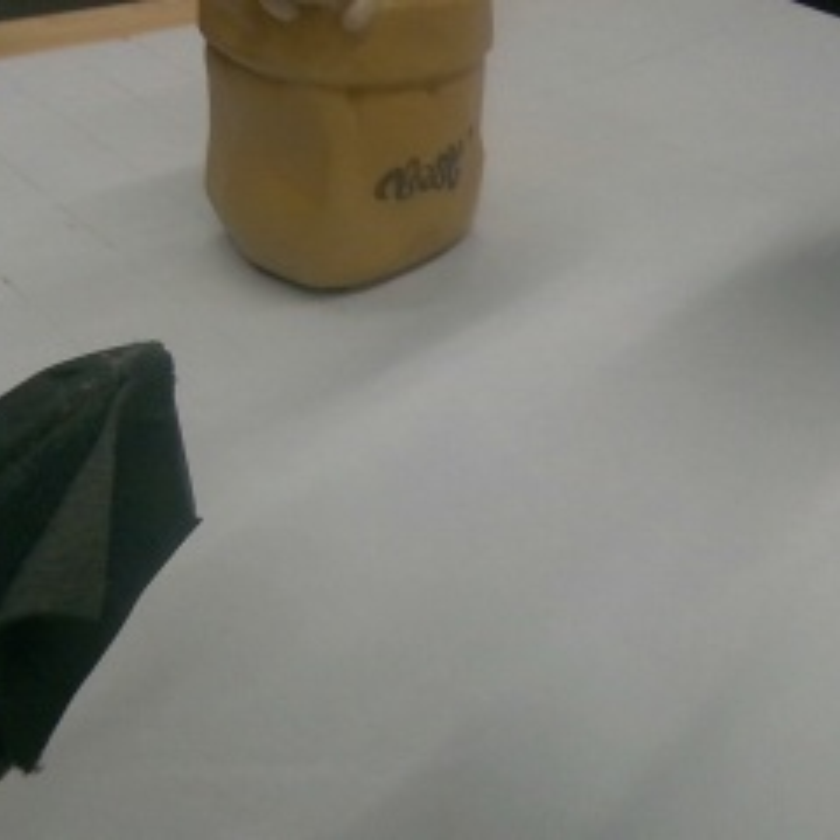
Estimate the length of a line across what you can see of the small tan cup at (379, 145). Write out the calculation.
Physical size ≈ 7.7 cm
Opposite edges: (208, 145), (481, 145)
Size in the image = 481 - 208 = 273 px
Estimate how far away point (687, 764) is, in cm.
13.5
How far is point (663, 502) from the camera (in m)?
0.179
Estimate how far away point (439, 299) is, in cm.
22.7
